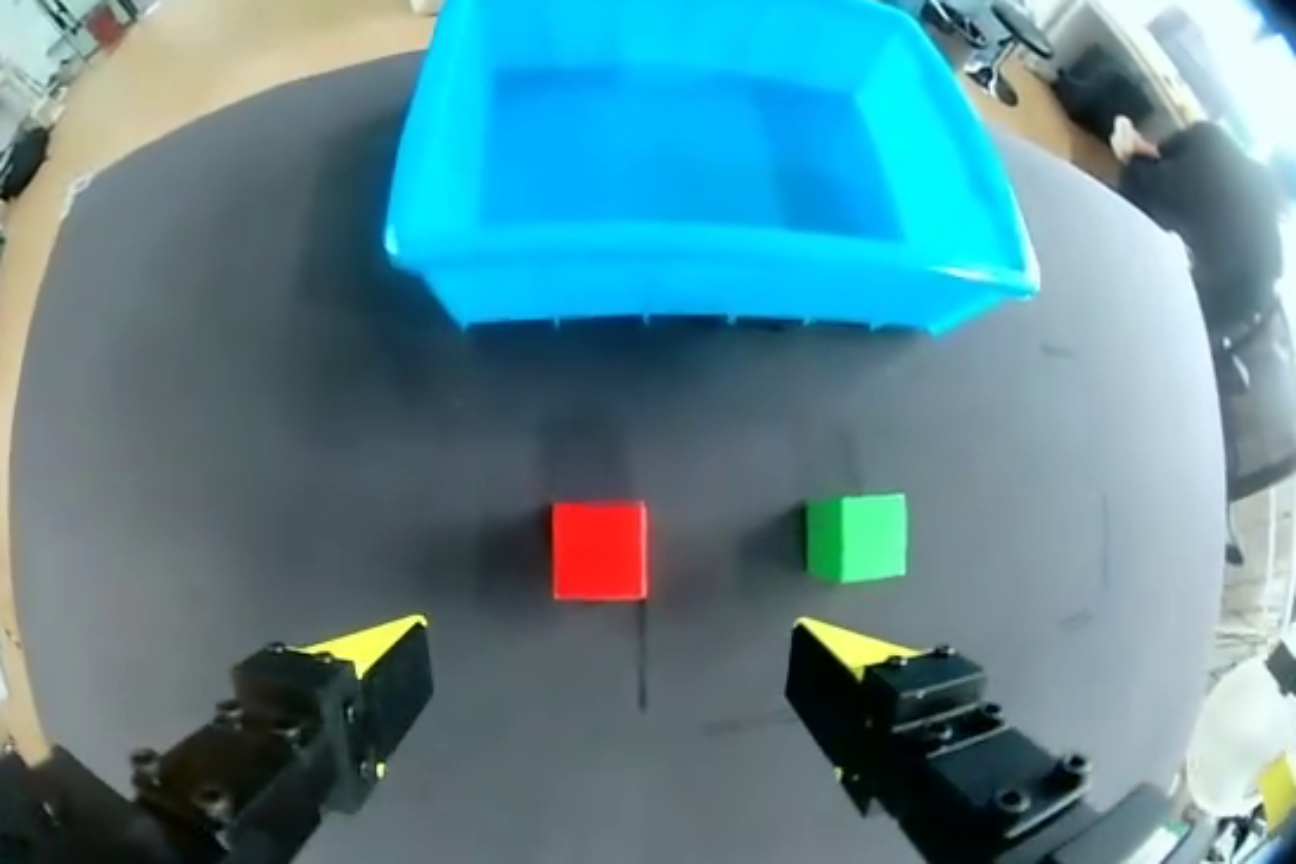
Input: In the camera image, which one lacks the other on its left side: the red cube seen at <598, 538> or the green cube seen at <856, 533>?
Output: the red cube
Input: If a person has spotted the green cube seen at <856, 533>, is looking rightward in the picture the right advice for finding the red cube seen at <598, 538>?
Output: no
